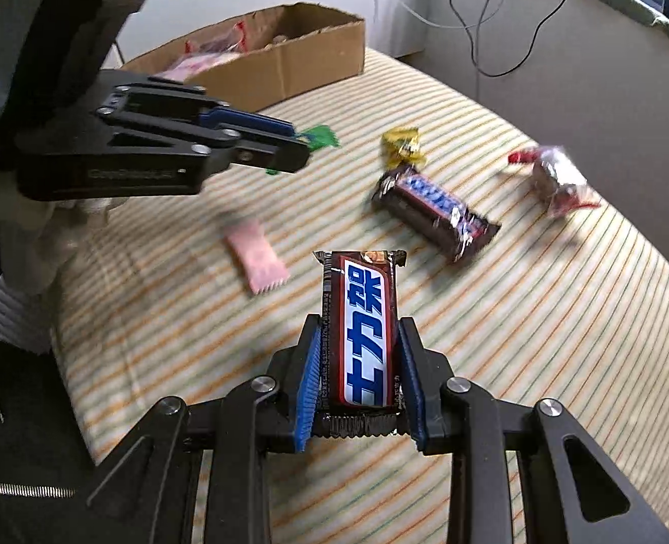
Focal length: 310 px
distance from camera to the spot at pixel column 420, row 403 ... 8cm.
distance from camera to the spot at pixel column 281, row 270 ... 18cm.
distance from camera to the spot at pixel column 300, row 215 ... 20cm.
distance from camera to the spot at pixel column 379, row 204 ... 20cm.
